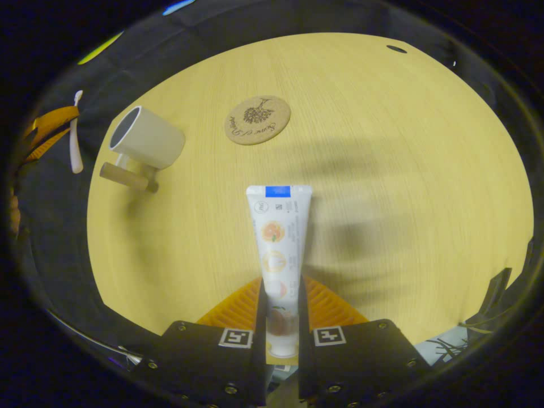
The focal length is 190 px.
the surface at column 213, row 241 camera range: 0.20 metres
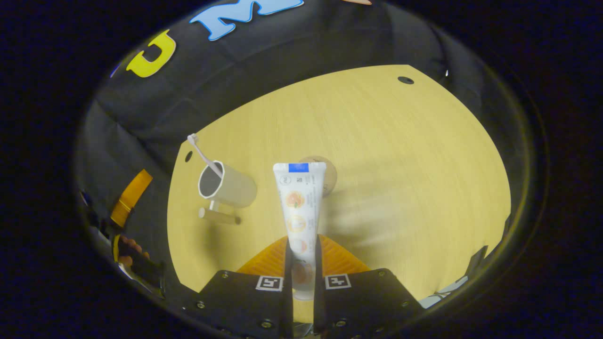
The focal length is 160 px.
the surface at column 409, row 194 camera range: 0.21 metres
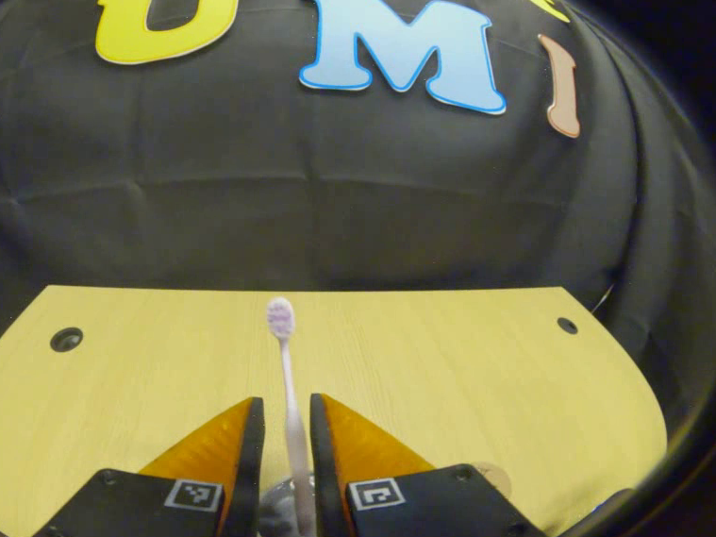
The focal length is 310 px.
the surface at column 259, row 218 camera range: 0.48 metres
